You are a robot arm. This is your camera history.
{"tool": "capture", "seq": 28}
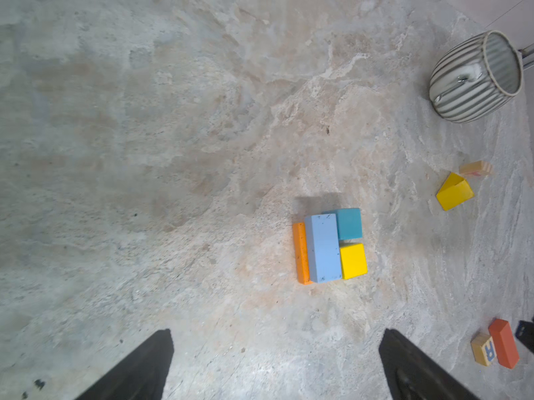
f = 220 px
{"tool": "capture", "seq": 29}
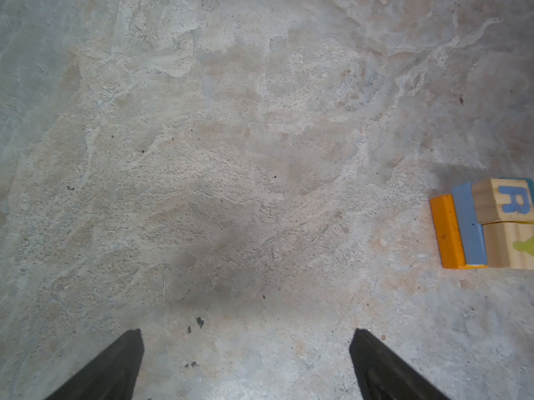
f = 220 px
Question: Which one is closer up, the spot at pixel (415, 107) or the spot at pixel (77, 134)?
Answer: spot at pixel (77, 134)

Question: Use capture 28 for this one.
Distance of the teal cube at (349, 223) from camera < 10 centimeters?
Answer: No.

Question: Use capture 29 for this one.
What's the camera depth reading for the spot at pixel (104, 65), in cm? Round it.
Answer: 19

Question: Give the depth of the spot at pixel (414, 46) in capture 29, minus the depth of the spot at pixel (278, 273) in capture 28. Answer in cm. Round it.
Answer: 4

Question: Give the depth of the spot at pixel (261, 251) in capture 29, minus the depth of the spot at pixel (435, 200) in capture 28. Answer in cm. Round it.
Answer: -15

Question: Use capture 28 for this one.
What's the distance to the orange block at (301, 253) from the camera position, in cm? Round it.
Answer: 22

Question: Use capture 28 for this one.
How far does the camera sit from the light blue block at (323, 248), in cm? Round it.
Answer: 21

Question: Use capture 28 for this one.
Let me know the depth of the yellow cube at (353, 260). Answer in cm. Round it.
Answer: 22

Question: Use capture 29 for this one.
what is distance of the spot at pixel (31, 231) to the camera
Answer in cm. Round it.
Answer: 15

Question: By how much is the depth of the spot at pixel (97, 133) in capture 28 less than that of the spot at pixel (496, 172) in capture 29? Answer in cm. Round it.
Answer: 5

